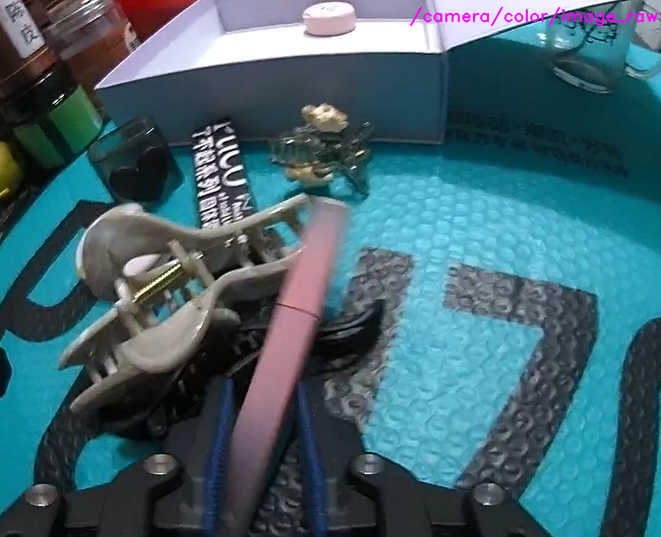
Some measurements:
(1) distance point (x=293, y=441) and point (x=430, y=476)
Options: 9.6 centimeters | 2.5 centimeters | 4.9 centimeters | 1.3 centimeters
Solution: 4.9 centimeters
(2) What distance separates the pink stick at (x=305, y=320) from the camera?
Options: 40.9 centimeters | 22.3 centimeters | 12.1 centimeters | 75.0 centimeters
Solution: 12.1 centimeters
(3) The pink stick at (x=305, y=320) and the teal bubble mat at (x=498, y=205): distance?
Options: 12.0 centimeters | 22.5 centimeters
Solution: 12.0 centimeters
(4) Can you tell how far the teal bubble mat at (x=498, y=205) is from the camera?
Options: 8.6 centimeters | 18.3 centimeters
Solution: 18.3 centimeters
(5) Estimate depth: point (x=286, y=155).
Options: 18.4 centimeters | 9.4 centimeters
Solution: 18.4 centimeters
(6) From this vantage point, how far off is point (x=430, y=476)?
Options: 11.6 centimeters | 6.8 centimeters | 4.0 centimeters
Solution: 11.6 centimeters
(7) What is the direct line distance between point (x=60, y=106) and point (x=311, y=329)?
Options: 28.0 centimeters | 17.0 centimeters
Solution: 28.0 centimeters
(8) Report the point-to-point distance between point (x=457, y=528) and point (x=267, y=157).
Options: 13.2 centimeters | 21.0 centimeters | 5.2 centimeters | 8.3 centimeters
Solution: 21.0 centimeters
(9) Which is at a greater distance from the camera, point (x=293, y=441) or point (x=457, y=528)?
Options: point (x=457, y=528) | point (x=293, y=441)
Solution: point (x=293, y=441)
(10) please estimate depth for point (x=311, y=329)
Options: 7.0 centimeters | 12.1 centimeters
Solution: 12.1 centimeters
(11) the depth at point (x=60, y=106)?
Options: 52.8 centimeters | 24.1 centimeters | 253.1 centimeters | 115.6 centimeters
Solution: 24.1 centimeters
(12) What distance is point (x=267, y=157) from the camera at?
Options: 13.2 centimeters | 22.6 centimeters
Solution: 22.6 centimeters
